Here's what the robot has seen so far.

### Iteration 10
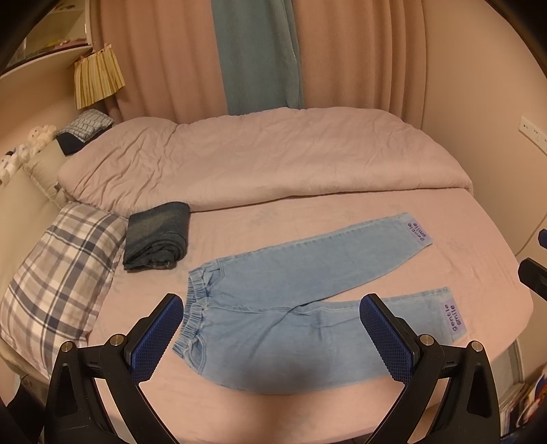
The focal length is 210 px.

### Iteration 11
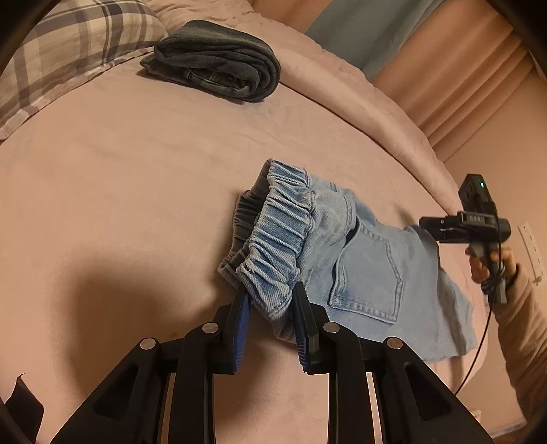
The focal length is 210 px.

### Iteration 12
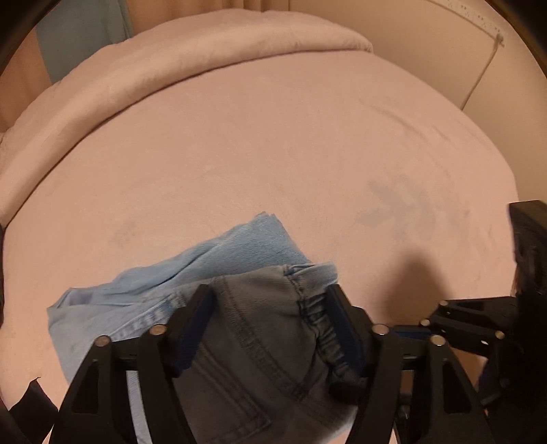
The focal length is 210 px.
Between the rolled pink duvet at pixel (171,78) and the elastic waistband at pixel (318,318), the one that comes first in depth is the elastic waistband.
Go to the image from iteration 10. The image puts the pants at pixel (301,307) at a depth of 439mm.
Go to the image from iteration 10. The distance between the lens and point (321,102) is 1091mm.
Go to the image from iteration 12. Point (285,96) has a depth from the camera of 268mm.
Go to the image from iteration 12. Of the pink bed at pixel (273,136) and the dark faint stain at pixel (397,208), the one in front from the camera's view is the dark faint stain.
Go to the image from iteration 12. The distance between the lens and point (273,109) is 251mm.
